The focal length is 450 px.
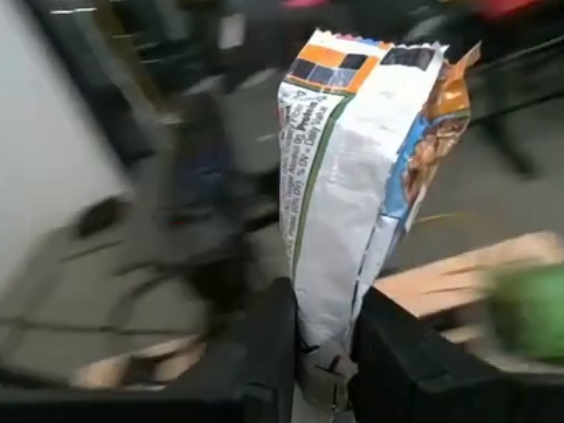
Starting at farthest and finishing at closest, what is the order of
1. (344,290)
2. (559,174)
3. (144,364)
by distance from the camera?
(559,174)
(144,364)
(344,290)

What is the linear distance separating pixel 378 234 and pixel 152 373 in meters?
0.693

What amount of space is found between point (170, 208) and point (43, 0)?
270.3 centimetres

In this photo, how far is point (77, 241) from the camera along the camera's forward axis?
3397 millimetres

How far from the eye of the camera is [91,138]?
3.367 meters

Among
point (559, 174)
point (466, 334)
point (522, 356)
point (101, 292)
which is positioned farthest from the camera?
point (101, 292)

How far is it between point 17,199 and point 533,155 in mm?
3274

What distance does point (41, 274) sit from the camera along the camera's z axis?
3.188 m

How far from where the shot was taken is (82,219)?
137.57 inches

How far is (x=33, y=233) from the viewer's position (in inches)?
125.75

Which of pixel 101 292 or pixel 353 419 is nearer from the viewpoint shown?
pixel 353 419

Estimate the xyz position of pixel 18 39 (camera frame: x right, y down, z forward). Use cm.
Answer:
(-176.4, -115.2, 291.6)

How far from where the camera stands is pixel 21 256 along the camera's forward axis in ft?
10.199

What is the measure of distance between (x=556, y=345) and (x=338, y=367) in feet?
1.119

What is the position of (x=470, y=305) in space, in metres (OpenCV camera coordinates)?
(0.245, 0.124, 0.584)

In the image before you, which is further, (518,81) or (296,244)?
(518,81)

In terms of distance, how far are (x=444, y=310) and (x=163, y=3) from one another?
293.3 centimetres

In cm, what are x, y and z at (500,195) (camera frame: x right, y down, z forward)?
(103.0, -7.7, 212.5)

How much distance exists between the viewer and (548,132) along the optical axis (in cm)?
245.6

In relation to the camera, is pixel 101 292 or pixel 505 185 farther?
pixel 101 292

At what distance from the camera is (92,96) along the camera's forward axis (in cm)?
323.0

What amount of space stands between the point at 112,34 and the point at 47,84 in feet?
1.964

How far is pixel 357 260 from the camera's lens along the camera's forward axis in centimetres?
8.7
